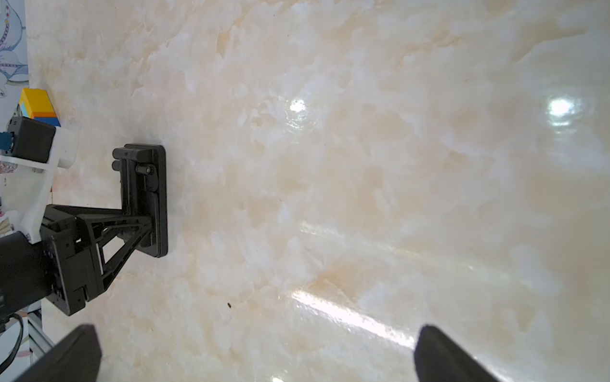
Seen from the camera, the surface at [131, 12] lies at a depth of 0.317 m.
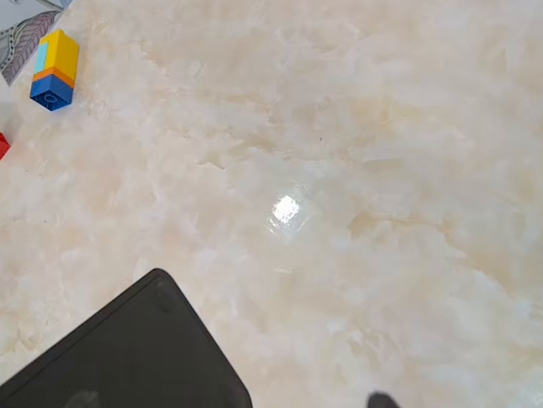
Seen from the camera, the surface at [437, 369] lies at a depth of 0.277 m.
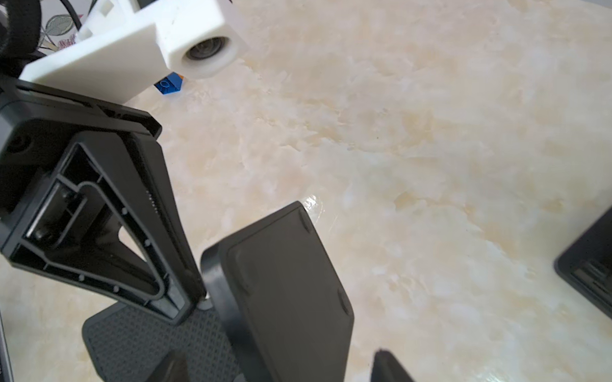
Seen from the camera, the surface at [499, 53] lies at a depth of 0.359 m.
